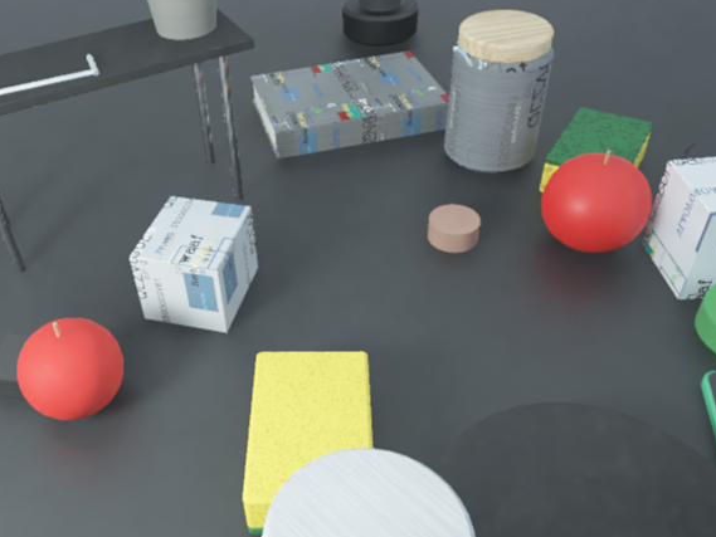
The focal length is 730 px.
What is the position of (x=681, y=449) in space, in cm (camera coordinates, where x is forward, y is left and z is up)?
(41.9, -17.5, -9.9)

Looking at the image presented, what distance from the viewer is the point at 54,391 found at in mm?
412

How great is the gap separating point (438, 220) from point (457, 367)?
13.6 centimetres

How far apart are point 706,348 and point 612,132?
0.715 feet

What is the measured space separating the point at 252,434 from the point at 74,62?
0.307 m

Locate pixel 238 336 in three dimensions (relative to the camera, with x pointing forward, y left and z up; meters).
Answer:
(0.506, 0.084, -0.048)

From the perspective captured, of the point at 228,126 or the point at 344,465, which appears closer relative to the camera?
the point at 344,465

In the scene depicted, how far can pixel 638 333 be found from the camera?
0.514 m

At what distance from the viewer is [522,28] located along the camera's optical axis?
0.604 meters

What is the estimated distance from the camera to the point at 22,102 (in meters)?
0.475

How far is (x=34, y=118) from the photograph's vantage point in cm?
73.9

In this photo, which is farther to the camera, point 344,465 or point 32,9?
point 32,9

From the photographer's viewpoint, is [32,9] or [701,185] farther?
[32,9]

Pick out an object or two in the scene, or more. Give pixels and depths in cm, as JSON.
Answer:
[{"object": "cap", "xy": [453, 228], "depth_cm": 57.1}, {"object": "sponge", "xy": [302, 419], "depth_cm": 41.2}, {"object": "jar", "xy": [497, 89], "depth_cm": 60.0}, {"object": "hex key", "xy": [45, 82], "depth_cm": 48.6}]

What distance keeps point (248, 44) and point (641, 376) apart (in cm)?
35.7

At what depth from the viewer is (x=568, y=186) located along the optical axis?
0.543 m

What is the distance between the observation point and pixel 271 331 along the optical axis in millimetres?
510

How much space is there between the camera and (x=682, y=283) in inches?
20.93
